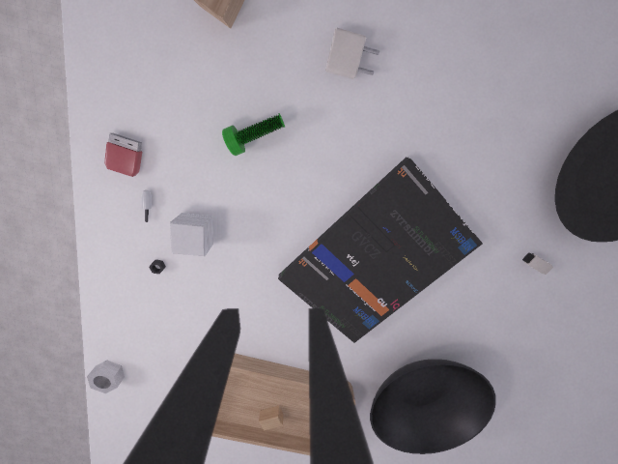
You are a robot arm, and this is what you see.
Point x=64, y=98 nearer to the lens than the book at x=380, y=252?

No

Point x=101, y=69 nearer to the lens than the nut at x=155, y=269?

Yes

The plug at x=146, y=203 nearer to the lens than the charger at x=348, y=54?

No

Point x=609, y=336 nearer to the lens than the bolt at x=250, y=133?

No

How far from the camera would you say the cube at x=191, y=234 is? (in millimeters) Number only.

339

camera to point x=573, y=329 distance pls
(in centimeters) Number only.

44.8

